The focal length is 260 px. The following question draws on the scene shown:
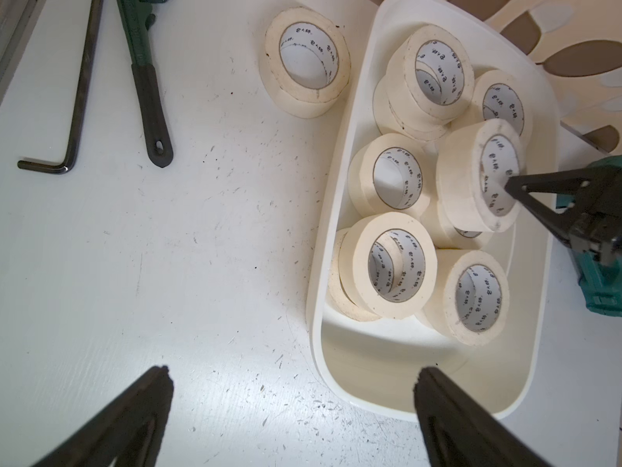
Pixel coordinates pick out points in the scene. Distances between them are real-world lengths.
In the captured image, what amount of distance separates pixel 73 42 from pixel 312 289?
363mm

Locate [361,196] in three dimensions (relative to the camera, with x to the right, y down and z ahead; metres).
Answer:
(0.066, -0.046, 0.349)

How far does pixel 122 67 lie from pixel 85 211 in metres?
0.16

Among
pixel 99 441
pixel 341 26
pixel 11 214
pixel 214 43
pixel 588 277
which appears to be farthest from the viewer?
pixel 588 277

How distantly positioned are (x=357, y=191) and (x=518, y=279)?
0.903ft

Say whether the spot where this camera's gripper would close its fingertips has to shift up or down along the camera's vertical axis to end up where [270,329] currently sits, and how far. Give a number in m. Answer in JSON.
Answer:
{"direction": "down", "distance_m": 0.064}

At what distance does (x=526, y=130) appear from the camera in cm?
39.8

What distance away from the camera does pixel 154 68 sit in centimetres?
28.5

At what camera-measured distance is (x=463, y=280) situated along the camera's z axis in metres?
0.38

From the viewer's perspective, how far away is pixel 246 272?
1.049 feet

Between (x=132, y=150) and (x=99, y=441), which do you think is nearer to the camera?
(x=99, y=441)

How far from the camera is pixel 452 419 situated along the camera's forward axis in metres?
0.08

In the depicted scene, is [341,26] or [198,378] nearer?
[198,378]

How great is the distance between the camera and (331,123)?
37.1 centimetres

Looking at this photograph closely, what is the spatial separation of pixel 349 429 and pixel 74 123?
1.574 feet

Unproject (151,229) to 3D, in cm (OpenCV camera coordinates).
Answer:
(-18.2, -0.5, 28.5)

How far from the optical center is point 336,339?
1.161 ft

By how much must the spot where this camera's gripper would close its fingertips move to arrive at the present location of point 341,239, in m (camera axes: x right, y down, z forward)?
(0.043, -0.043, 0.229)

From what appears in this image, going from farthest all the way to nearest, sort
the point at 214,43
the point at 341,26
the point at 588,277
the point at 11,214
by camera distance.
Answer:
1. the point at 588,277
2. the point at 341,26
3. the point at 214,43
4. the point at 11,214

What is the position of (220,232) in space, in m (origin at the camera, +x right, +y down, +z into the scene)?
(-0.112, -0.001, 0.311)

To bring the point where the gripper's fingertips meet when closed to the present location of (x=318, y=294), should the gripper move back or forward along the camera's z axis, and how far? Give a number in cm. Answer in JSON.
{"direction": "forward", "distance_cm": 16.2}

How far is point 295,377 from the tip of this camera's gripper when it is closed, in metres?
0.27

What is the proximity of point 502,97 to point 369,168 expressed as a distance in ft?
0.77

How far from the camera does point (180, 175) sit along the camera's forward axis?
11.75 inches

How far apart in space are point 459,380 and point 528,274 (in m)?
0.17

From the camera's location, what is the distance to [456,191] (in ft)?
0.93
